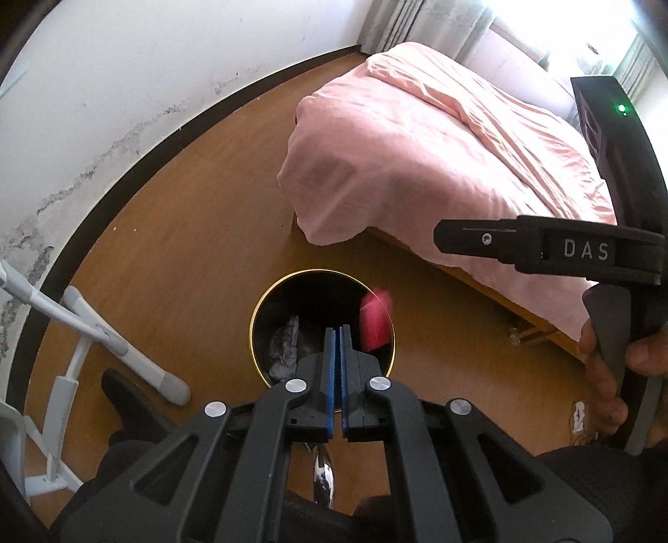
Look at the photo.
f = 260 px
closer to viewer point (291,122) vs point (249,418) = point (249,418)
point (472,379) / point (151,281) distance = 1.01 meters
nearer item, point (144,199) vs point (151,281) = point (151,281)
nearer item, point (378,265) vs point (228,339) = point (228,339)
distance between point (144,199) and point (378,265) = 0.83 meters
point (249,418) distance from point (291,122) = 1.24 meters
